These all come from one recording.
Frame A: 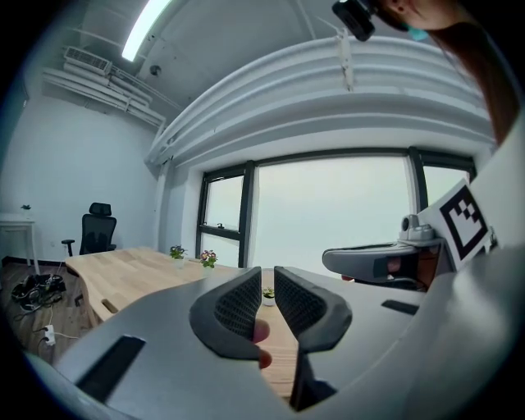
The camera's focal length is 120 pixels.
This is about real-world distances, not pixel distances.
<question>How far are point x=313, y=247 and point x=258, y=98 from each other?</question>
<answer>1.33 m</answer>
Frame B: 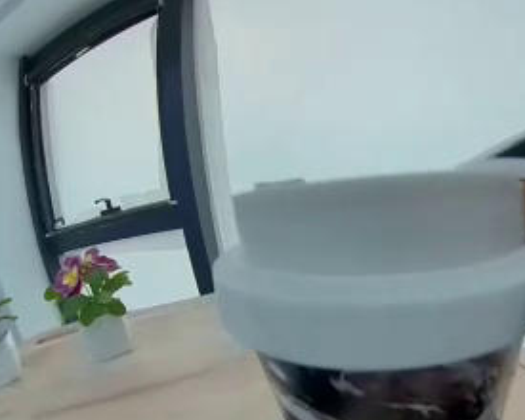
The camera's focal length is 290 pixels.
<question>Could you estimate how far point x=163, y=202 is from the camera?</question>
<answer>1.15 m</answer>
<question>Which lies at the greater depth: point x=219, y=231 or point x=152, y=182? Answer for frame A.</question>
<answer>point x=152, y=182</answer>
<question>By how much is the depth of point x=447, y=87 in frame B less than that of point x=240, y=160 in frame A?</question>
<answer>0.64 m</answer>
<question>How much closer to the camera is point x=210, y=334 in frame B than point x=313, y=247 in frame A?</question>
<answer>0.66 m</answer>
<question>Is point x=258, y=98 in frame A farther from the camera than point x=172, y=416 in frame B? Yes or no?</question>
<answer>yes</answer>
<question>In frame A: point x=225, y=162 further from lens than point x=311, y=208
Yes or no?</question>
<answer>yes</answer>
